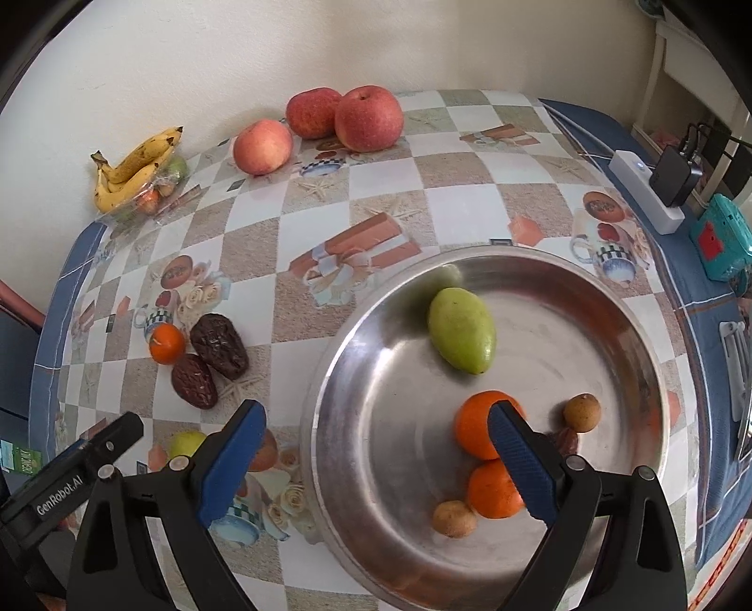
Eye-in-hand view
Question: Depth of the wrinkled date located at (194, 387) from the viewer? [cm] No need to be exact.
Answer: 18 centimeters.

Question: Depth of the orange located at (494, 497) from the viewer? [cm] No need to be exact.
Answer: 12 centimeters.

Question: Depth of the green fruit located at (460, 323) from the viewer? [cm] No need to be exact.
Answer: 15 centimeters.

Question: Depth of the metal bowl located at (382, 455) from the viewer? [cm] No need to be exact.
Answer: 16 centimeters.

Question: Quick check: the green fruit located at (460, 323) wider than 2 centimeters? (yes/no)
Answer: Yes.

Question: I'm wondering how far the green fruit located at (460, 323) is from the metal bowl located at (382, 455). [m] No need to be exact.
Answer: 0.09 meters.

